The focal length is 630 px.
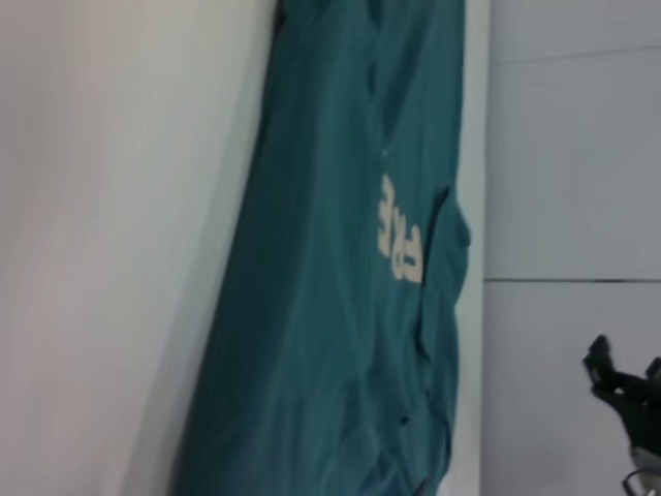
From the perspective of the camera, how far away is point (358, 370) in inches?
12.93

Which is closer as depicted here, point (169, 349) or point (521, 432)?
point (169, 349)

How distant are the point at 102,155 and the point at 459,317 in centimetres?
62.8

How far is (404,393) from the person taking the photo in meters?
0.39

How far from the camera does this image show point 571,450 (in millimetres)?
898

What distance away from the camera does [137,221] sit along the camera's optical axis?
0.576ft

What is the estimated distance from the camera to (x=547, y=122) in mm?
1039

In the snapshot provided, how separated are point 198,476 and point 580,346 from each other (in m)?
0.85

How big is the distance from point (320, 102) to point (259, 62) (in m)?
0.03

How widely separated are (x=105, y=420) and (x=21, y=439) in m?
0.03

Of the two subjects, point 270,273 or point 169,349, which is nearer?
point 169,349

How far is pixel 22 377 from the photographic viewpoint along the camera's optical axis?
0.450ft

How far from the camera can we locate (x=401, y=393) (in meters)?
0.38

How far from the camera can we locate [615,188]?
97.2 cm

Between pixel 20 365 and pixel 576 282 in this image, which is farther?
pixel 576 282

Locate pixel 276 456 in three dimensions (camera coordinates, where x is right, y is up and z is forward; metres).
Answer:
(-0.019, -0.081, 0.252)

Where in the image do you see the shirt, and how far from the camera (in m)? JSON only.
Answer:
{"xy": [331, 311], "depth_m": 0.294}

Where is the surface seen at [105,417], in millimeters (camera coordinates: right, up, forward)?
(-56, -42, 162)
